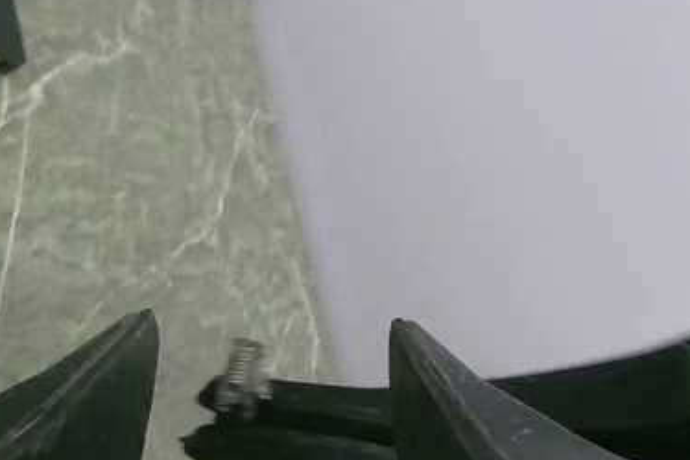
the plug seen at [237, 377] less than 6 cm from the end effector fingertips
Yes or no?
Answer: yes
